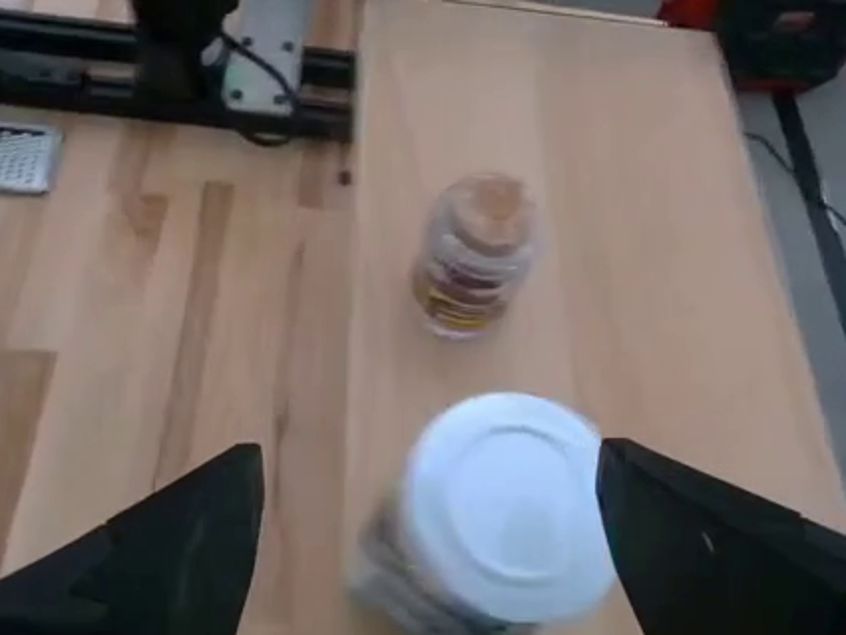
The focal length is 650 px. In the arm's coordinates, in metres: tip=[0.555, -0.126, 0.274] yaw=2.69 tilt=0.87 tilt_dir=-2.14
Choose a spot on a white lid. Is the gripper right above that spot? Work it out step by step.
White lid: pixel (500, 506)
Spot straight below the gripper: (417, 497)
Offset right in the picture ≈ 0.015 m
Offset up in the picture ≈ -0.002 m
Picture right, in the arm's axes = (cos(yaw), sin(yaw)) = (cos(2.69), sin(2.69)) = (-0.900, 0.436)
Picture up, in the arm's axes = (-sin(yaw), cos(yaw)) = (-0.436, -0.900)
Move = offset right × picture right + offset up × picture up = 0.015 × (-0.900, 0.436) + (-0.002) × (-0.436, -0.900) = (-0.013, 0.008) m
Target = tip + move = (0.555, -0.126) + (-0.013, 0.008) = (0.542, -0.118) m
Length of the move = √((-0.013)² + 0.008²) = 0.015 m
Lined up (within 0.02 m)? 0.015 < 0.02, so yes
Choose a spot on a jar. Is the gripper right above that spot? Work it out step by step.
Jar: pixel (478, 255)
Spot straight below the gripper: (417, 497)
Offset right in the picture ≈ 0.032 m
Offset up in the picture ≈ 0.098 m
Picture right, in the arm's axes = (cos(yaw), sin(yaw)) = (cos(2.69), sin(2.69)) = (-0.900, 0.436)
Picture up, in the arm's axes = (-sin(yaw), cos(yaw)) = (-0.436, -0.900)
Move = offset right × picture right + offset up × picture up = 0.032 × (-0.900, 0.436) + 0.098 × (-0.436, -0.900) = (-0.072, -0.074) m
Target = tip + move = (0.555, -0.126) + (-0.072, -0.074) = (0.483, -0.200) m
Length of the move = √((-0.072)² + (-0.074)²) = 0.103 m
Lined up (within 0.02 m)? 0.103 ≥ 0.02, so no
